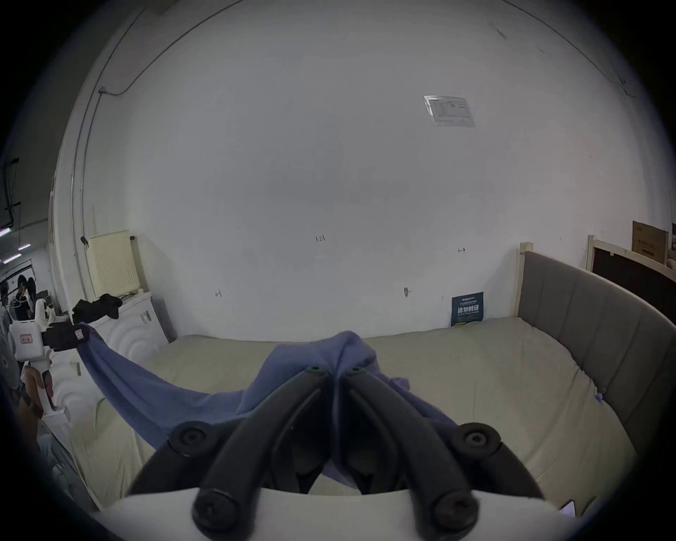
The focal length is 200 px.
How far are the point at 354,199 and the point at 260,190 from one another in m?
0.425

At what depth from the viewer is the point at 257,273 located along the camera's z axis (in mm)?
911

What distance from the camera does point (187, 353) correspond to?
0.841 m

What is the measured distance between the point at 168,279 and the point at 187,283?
0.219m

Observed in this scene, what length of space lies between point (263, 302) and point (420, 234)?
2.589ft

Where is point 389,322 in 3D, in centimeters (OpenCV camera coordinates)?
(23.6, 23.9, 88.1)

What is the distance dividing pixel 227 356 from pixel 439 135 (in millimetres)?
1404

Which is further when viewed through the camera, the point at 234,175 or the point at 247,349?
the point at 247,349

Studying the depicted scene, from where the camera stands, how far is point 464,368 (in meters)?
0.539

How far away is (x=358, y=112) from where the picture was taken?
2.202ft

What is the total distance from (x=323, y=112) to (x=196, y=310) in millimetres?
1301

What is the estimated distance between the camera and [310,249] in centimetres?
84.7

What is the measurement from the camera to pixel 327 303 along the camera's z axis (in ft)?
2.943

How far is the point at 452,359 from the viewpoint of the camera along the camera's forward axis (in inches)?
23.69

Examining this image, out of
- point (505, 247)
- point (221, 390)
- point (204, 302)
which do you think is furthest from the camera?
point (204, 302)

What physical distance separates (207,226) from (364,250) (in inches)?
31.80

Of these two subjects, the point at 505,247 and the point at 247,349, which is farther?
the point at 247,349

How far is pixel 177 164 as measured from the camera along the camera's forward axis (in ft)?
2.695

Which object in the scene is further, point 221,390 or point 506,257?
point 506,257

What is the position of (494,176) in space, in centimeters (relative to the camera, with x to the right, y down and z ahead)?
(70.1, -42.4, 65.0)

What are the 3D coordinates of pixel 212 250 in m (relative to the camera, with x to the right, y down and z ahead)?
(-0.662, -0.105, 0.921)

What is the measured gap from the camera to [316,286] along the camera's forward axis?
884 mm

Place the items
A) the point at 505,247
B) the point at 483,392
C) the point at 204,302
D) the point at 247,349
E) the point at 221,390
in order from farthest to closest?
1. the point at 204,302
2. the point at 247,349
3. the point at 505,247
4. the point at 221,390
5. the point at 483,392
